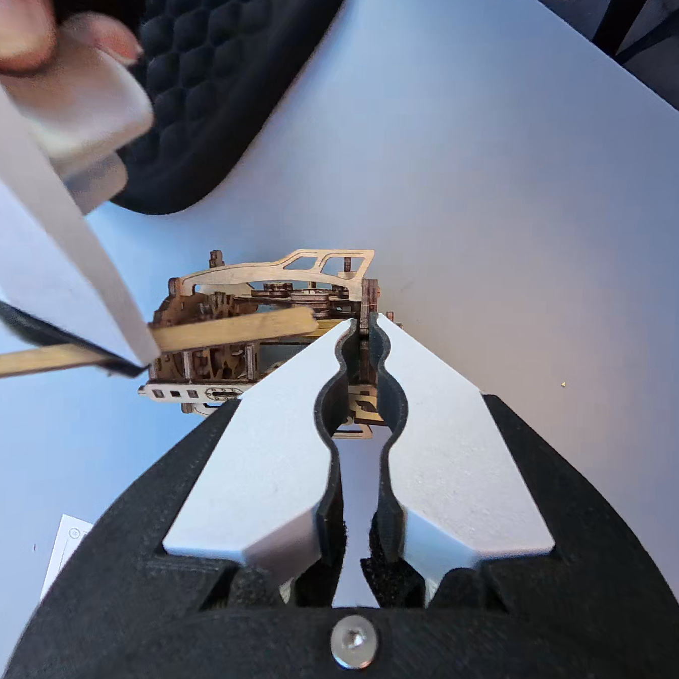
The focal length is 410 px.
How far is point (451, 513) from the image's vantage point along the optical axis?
67 mm

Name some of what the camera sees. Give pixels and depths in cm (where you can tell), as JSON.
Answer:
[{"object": "grey table", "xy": [512, 213], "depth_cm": 20.0}, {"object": "wooden model", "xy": [249, 345]}, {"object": "paper slip", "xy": [66, 549]}, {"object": "black padded cushion", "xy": [223, 4], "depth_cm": 19.4}]

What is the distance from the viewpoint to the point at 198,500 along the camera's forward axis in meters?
0.073

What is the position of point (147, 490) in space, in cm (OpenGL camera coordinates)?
(-3.4, -2.8, -7.6)

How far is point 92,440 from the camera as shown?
9.32 inches

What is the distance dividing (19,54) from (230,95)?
122mm

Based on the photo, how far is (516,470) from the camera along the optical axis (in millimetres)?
74

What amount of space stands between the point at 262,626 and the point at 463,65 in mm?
234

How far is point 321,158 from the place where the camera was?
21.1 centimetres

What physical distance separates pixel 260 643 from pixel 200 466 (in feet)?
0.122

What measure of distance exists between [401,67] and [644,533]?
269 millimetres

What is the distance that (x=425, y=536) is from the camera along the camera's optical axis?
6.5cm

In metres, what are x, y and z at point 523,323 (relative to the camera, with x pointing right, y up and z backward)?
(0.095, 0.007, -0.202)

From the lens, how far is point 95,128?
0.323 feet

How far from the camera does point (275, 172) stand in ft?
0.702
